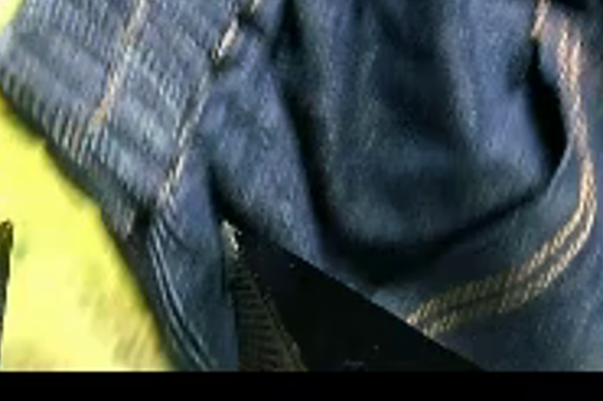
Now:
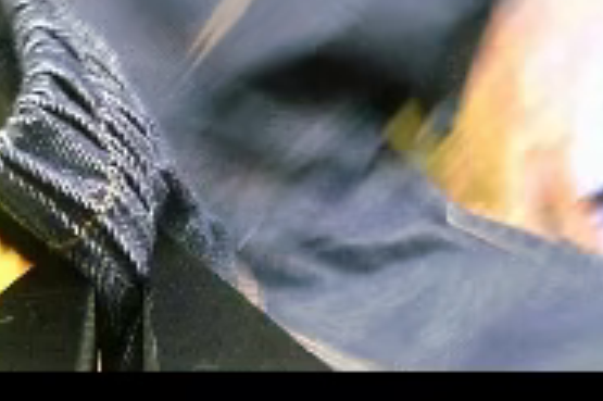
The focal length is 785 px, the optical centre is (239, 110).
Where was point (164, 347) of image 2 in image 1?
on the gripper
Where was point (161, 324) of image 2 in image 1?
on the gripper
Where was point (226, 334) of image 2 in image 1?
on the gripper
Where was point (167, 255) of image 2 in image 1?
on the gripper
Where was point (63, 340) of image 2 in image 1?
on the gripper
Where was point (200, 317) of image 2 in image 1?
on the gripper
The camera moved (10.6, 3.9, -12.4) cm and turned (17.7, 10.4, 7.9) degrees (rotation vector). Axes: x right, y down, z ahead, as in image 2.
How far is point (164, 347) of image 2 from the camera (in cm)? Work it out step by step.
Same point in image 1: it moves with the camera, so can't triangulate
Estimated depth: about 10.7 cm
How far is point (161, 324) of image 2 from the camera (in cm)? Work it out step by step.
Same point in image 1: it moves with the camera, so can't triangulate
Estimated depth: about 11.3 cm
